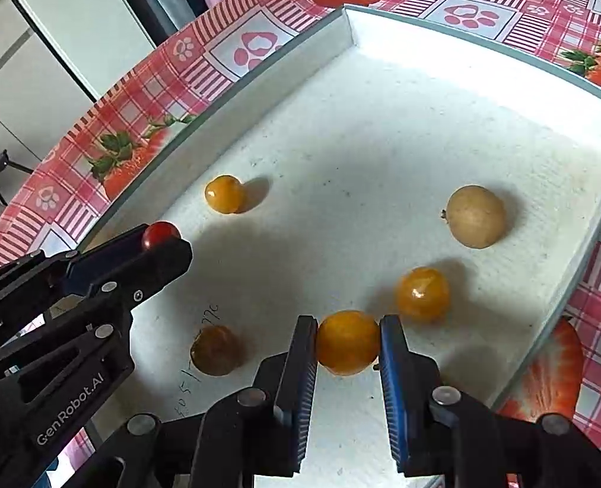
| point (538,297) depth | 13 cm |
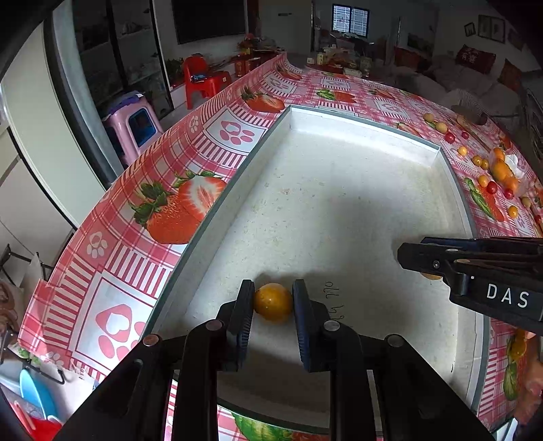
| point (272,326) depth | 12 cm |
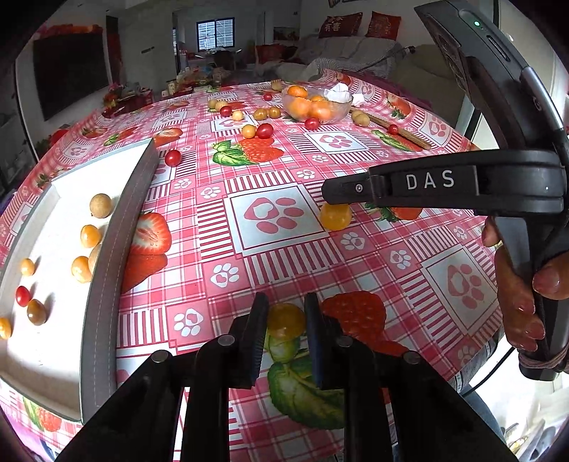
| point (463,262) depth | 15 cm |
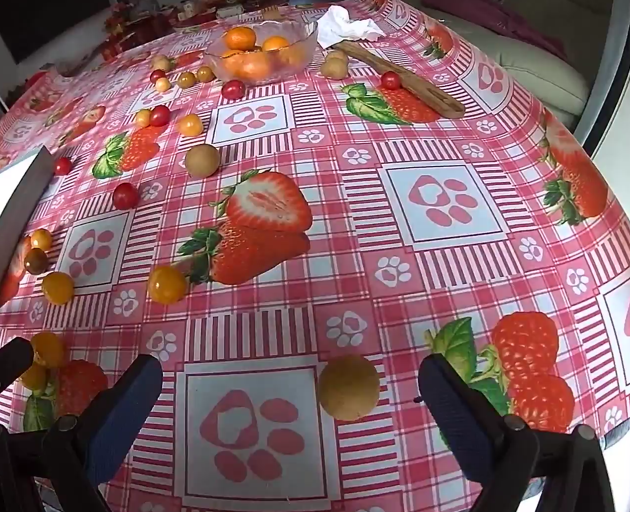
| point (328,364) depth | 13 cm |
